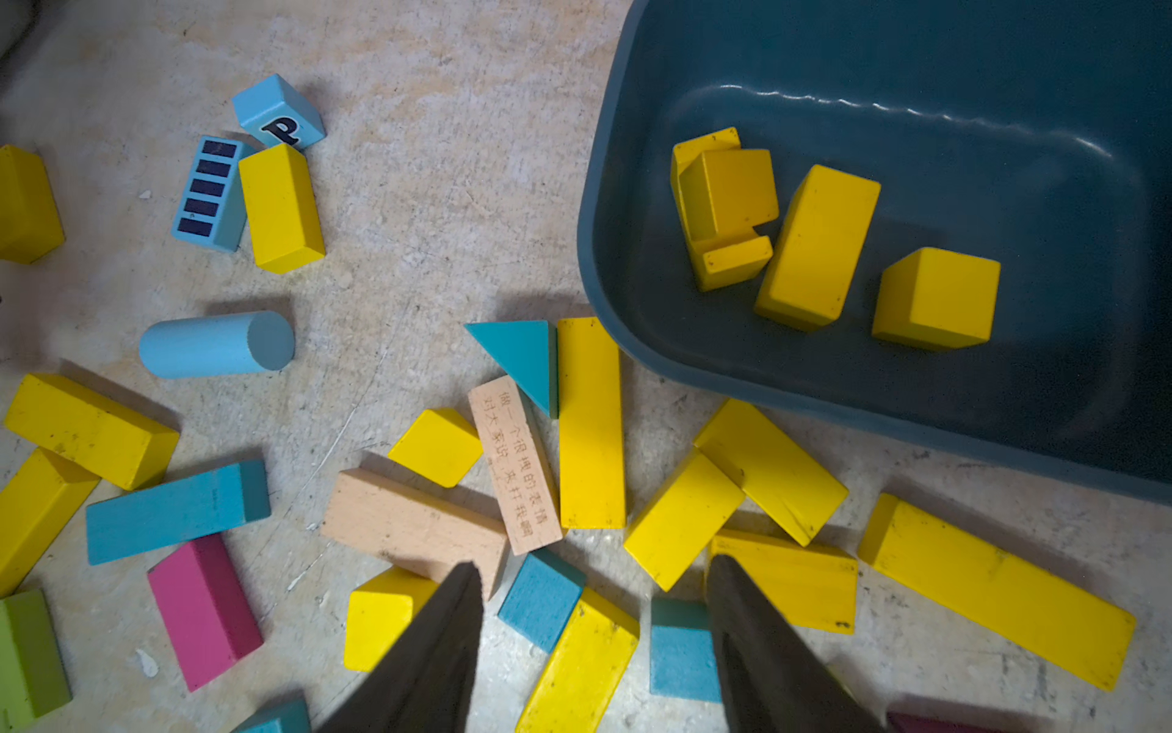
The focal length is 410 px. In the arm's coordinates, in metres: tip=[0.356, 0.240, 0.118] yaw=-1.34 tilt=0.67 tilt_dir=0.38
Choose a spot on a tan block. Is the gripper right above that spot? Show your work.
Tan block: at (517, 462)
Where the gripper would land: (614, 525)
Offset right in the image: about -0.044 m
Offset up in the image: about 0.025 m
Image right, in the arm's axes = (cos(yaw), sin(yaw)) = (cos(-1.34), sin(-1.34)) = (0.229, -0.973)
Image up, in the arm's axes = (-sin(yaw), cos(yaw)) = (0.973, 0.229)
Move = offset right * image right + offset up * image up = -0.044 * (0.229, -0.973) + 0.025 * (0.973, 0.229) = (0.014, 0.049) m
Goal = tip + move = (0.356, 0.240) + (0.014, 0.049) = (0.370, 0.289) m
Distance to move = sqrt(0.014^2 + 0.049^2) = 0.051 m
Lined up (within 0.02 m)? 0.051 >= 0.02, so no
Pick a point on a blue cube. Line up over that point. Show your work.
Blue cube: at (279, 118)
Where the gripper would land: (614, 525)
Offset right in the image: about -0.177 m
Offset up in the image: about 0.191 m
Image right, in the arm's axes = (cos(yaw), sin(yaw)) = (cos(-1.34), sin(-1.34)) = (0.229, -0.973)
Image up, in the arm's axes = (-sin(yaw), cos(yaw)) = (0.973, 0.229)
Move = offset right * image right + offset up * image up = -0.177 * (0.229, -0.973) + 0.191 * (0.973, 0.229) = (0.145, 0.216) m
Goal = tip + move = (0.356, 0.240) + (0.145, 0.216) = (0.501, 0.456) m
Distance to move = sqrt(0.145^2 + 0.216^2) = 0.260 m
Lined up to begin with (within 0.02 m)? 0.260 >= 0.02, so no
